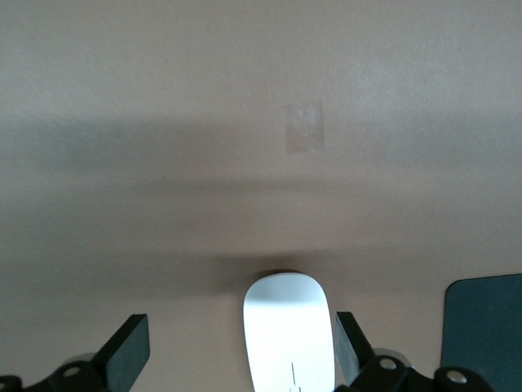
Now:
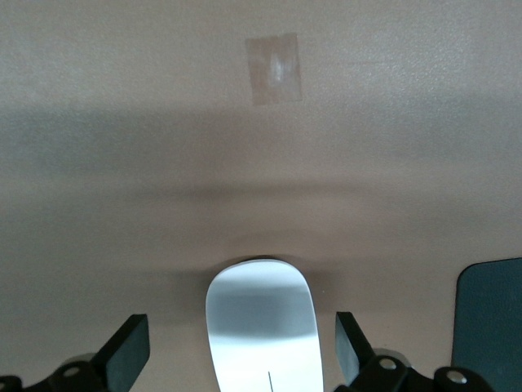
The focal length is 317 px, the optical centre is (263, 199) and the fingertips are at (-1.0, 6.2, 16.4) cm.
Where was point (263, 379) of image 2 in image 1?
[287, 370]
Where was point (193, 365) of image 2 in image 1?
[223, 345]
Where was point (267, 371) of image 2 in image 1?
[291, 363]
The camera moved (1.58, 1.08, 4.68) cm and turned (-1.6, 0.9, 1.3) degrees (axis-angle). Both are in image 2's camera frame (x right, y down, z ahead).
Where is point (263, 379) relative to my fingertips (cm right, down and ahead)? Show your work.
Match in image 1: (287, 370)
Lens distortion: small
Without the rotation = (287, 370) rotated by (1.6, -0.9, -1.3) degrees = (285, 358)
Disparity in x = 285 - 263 = 22 px
Pixels from centre = 285 - 263 = 22 px
Depth = (focal length * move right - pixels from centre * move ahead) / disparity = (317 * 1.58 - 22 * 4.68) / 22 = (500.86 - 102.96) / 22 = 397.9 / 22 = 18.1 cm
Right of the camera = (x - centre x) * depth / focal length = (263 - 263) * 18.1 / 317 = 0.0 cm
Down from the camera = (y - centre y) * depth / focal length = (379 - 199) * 18.1 / 317 = 10.3 cm
Offset = (right, down, depth) - fingertips = (0.0, 10.3, 18.1) - (-1.0, 6.2, 16.4) = (1.0, 4.1, 1.7) cm
If I closed now, would that point be between the fingertips? no
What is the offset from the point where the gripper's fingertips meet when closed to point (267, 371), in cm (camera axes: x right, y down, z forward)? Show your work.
Match in image 1: (291, 363)
Lens distortion: small
Without the rotation = (291, 363) rotated by (1.6, -0.9, -1.3) degrees = (289, 351)
Disparity in x = 289 - 267 = 22 px
Pixels from centre = 289 - 263 = 26 px
Depth = (focal length * move right - pixels from centre * move ahead) / disparity = (317 * 1.58 - 26 * 4.68) / 22 = (500.86 - 121.68) / 22 = 379.18 / 22 = 17.2 cm
Right of the camera = (x - centre x) * depth / focal length = (267 - 263) * 17.2 / 317 = 0.2 cm
Down from the camera = (y - centre y) * depth / focal length = (371 - 199) * 17.2 / 317 = 9.3 cm
Offset = (right, down, depth) - fingertips = (0.2, 9.3, 17.2) - (-1.0, 6.2, 16.4) = (1.2, 3.1, 0.8) cm
If I closed now, would that point be between the fingertips? no
